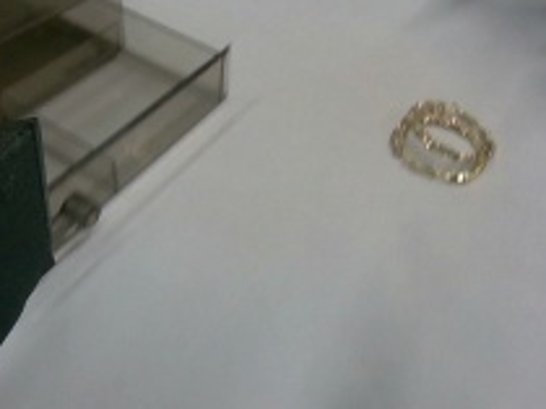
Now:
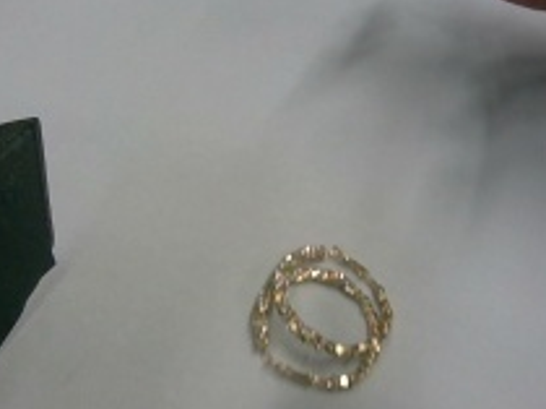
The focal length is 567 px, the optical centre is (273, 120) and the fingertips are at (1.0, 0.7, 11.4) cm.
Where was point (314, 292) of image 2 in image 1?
[438, 128]
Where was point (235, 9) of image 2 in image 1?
out of view
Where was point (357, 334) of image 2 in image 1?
[470, 152]
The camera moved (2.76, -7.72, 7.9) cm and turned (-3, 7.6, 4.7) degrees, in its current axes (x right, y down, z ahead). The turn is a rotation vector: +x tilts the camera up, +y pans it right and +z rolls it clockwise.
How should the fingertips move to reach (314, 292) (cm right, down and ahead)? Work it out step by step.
Same point in image 1: (438, 128)
Lens distortion: small
With the camera's turn undone = (438, 128) rotated by (3, -7.6, -4.7) degrees = (358, 88)
Shift in y = 88 - 292 = -204 px
Pixels from centre = 88 - 120 = -32 px
Depth = (focal length * move down - pixels from centre * move ahead) / shift = (567 * (-7.72) - (-32) * 7.9) / (-204) = (-4377.24 - (-252.8)) / (-204) = -4124.44 / (-204) = 20.2 cm
Right of the camera = (x - centre x) * depth / focal length = (314 - 273) * 20.2 / 567 = 1.5 cm
Down from the camera = (y - centre y) * depth / focal length = (292 - 120) * 20.2 / 567 = 6.1 cm
From the fingertips = (right, down, depth) - fingertips = (1.5, 6.1, 20.2) - (1.0, 0.7, 11.4) = (0.5, 5.4, 8.8) cm
Between the fingers? no
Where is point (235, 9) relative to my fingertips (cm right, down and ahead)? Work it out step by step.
Same point in image 1: out of view, so can't triangulate
Depth ≈ 33.8 cm
Right of the camera = (x - centre x) * depth / focal length = (235 - 273) * 33.8 / 567 = -2.3 cm
Down from the camera = (y - centre y) * depth / focal length = (9 - 120) * 33.8 / 567 = -6.6 cm
From the fingertips = (right, down, depth) - fingertips = (-2.3, -6.6, 33.8) - (1.0, 0.7, 11.4) = (-3.3, -7.3, 22.4) cm
Between the fingers? no
